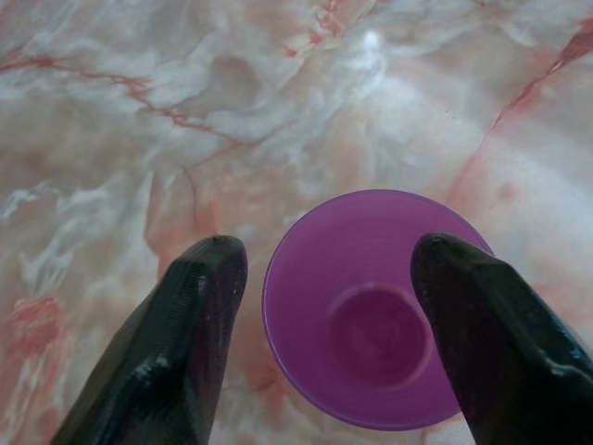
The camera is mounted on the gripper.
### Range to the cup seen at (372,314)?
7.4 inches

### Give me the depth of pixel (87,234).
10.2 inches

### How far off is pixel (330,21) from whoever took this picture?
12.1 inches

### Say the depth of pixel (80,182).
11.2 inches

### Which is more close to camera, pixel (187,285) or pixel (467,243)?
pixel (187,285)

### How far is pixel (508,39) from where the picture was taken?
10.4 inches

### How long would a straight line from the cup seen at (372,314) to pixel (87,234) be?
7.9 inches

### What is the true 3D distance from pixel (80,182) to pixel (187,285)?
10.3 inches

